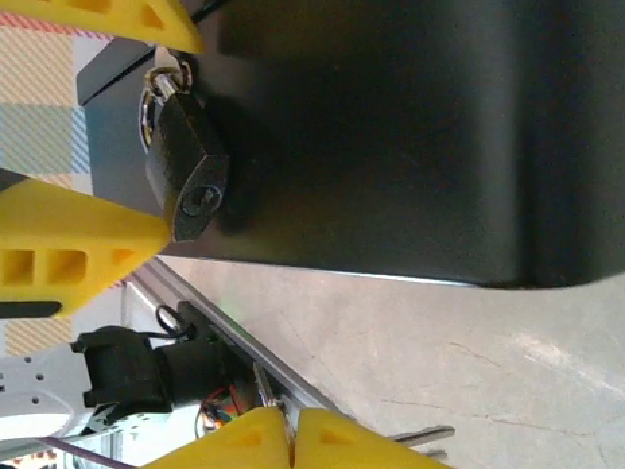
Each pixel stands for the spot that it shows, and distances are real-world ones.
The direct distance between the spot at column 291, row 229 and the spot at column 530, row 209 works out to 0.057 metres.
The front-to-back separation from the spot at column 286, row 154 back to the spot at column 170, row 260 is 0.507 metres.
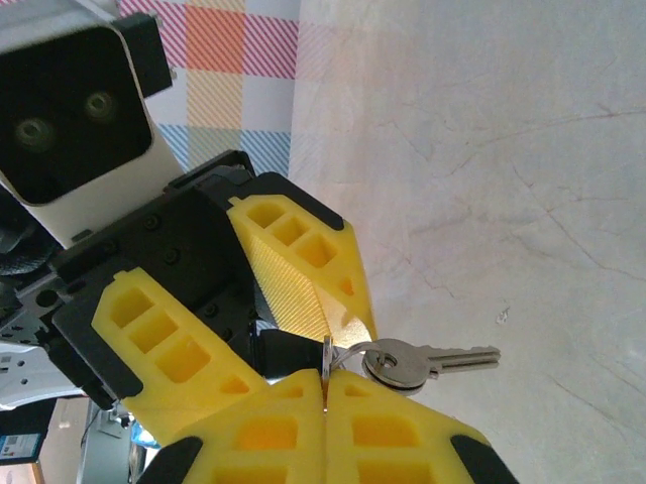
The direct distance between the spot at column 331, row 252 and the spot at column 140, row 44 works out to 0.081 metres.
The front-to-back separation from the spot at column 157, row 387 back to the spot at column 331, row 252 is 0.031 metres.
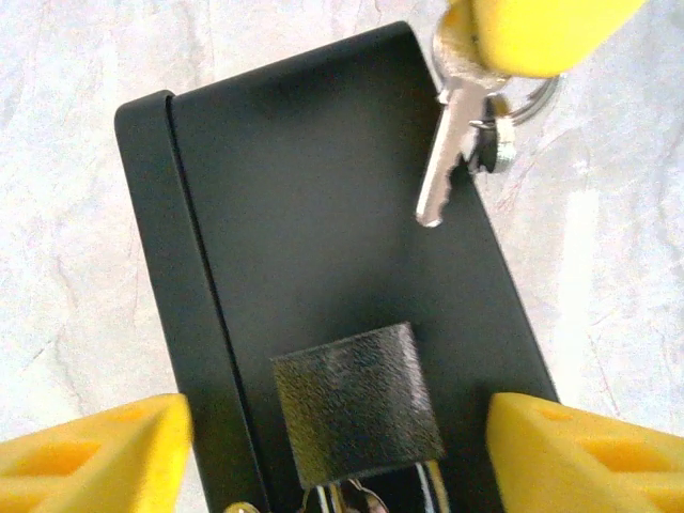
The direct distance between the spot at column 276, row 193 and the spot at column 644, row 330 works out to 0.260 metres.
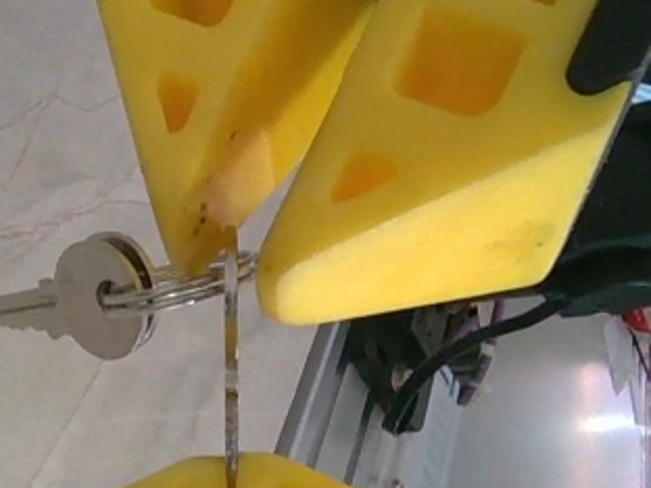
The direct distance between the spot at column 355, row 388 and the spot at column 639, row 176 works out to 0.158 metres.
